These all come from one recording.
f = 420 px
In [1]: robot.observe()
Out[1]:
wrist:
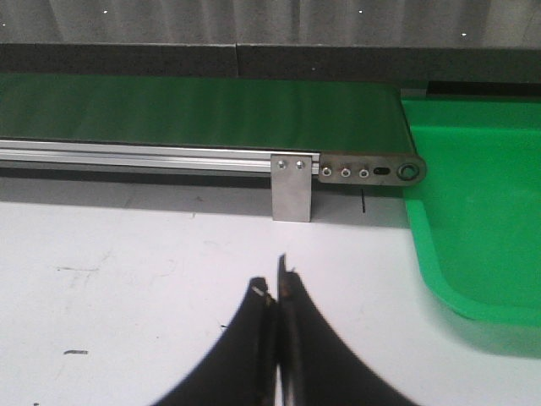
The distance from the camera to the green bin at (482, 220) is 36 centimetres.
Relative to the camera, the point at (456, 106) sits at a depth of 49 centimetres.
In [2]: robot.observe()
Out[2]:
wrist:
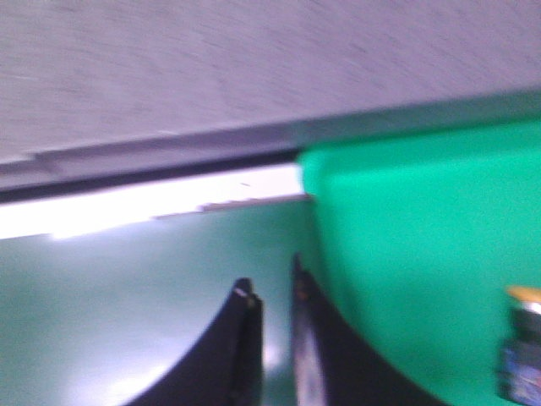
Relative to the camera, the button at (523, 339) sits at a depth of 30 centimetres.
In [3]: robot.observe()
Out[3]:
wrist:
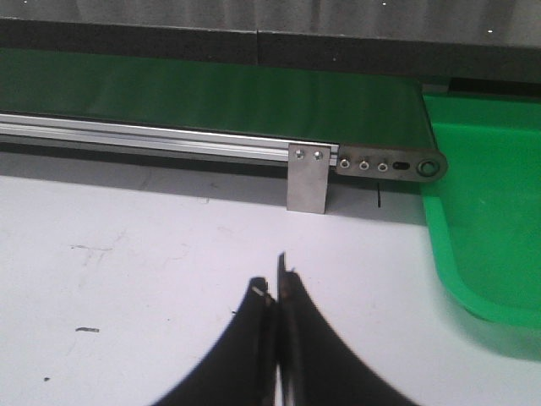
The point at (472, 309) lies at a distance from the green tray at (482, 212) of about 15 centimetres.
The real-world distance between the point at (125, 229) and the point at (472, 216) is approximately 30 centimetres.
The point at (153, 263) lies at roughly 32 centimetres from the camera.
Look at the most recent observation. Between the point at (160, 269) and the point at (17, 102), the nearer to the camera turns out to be the point at (160, 269).
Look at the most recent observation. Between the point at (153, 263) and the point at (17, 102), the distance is 20 centimetres.
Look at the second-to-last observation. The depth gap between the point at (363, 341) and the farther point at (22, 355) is 18 centimetres.
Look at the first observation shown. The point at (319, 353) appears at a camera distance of 8 centimetres.
